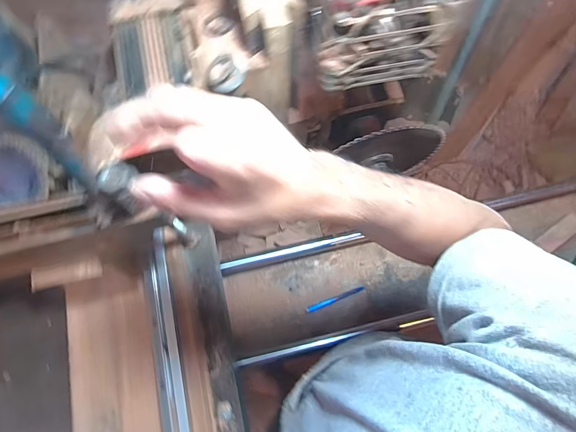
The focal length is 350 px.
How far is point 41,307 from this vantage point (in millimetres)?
630

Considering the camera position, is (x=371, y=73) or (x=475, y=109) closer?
(x=371, y=73)

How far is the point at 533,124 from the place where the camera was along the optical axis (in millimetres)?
1535

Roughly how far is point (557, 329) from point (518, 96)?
1.583 meters

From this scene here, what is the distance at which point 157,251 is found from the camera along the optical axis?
2.045ft

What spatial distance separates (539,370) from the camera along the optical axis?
19.7 centimetres

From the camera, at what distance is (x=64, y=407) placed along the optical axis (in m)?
0.582

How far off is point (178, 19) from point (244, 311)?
575 mm

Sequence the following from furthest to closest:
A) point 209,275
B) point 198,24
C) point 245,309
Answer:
point 245,309 → point 209,275 → point 198,24

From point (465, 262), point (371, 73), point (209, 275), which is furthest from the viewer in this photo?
point (209, 275)

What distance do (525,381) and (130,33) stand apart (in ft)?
2.207

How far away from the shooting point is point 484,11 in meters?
1.139

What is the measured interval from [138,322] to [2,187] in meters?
0.412

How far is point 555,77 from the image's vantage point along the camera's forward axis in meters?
1.418

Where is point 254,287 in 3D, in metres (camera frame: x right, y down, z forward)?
(-0.074, 0.162, 0.780)

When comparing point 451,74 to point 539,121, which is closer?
point 451,74

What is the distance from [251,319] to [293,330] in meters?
0.097

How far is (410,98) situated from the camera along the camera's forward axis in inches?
56.36

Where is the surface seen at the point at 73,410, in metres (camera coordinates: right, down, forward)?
(-0.356, 0.323, 0.577)

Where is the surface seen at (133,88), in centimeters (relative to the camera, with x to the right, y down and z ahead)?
(-24.0, -19.8, 54.1)

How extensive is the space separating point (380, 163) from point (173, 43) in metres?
0.468

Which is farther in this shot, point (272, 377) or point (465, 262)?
point (272, 377)

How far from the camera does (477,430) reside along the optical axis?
20.8 cm
